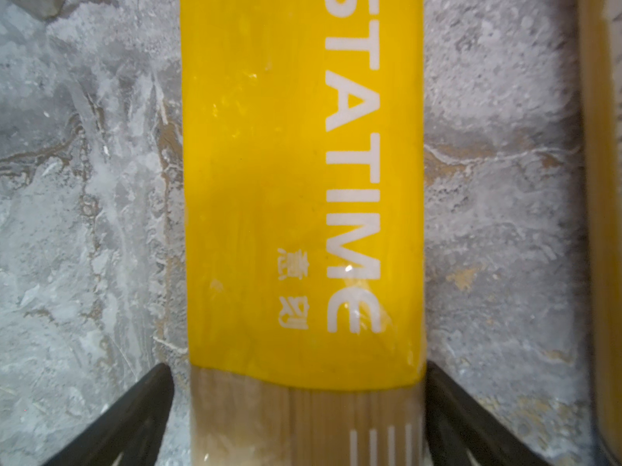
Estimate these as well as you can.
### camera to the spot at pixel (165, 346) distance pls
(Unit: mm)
114 millimeters

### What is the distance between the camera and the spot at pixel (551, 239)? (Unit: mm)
98 millimeters

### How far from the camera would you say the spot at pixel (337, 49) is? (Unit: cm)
8 centimeters

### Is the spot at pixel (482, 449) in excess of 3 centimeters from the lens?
Yes

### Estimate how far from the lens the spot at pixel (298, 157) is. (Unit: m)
0.08 meters

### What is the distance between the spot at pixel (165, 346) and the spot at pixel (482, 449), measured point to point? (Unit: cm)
12 centimeters

